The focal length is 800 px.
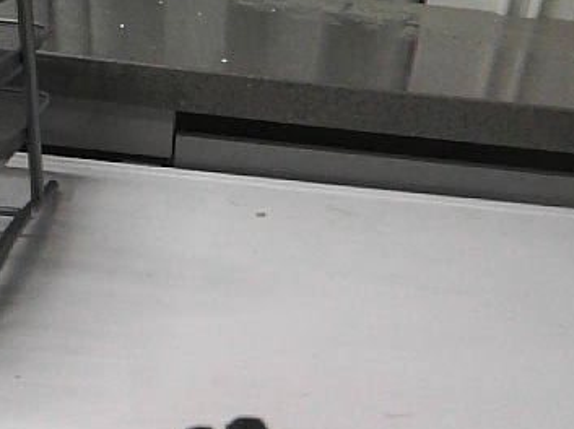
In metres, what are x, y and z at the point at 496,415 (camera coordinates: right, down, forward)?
(0.117, 0.113, 0.456)

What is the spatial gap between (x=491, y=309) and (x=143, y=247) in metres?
0.253

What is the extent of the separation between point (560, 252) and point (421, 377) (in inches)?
10.06

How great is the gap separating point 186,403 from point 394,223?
319mm

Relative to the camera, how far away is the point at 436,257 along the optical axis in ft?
2.108

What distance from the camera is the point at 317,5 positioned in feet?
3.716

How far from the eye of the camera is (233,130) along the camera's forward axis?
74.7 cm

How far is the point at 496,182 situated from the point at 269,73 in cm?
23.4

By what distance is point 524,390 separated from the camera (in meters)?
0.484

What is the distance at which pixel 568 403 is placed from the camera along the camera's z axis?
0.479 m

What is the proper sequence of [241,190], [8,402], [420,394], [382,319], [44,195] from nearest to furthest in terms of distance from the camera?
[8,402] < [420,394] < [382,319] < [44,195] < [241,190]

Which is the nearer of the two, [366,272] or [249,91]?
[366,272]

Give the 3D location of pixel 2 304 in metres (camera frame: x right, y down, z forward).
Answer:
(-0.178, 0.056, 0.488)

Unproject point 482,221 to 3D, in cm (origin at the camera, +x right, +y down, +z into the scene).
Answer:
(17.0, 0.7, 72.2)

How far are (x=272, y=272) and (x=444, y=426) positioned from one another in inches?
7.34

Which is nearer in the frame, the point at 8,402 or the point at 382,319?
the point at 8,402

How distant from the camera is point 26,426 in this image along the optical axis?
0.387 metres

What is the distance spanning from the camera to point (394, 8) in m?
1.186

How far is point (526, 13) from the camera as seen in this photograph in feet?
4.137

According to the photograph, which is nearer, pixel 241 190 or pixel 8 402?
pixel 8 402

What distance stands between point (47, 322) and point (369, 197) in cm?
35.2

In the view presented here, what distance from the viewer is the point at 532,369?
50.9 centimetres

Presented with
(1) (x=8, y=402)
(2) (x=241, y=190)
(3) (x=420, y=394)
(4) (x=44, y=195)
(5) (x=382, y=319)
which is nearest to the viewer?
(1) (x=8, y=402)
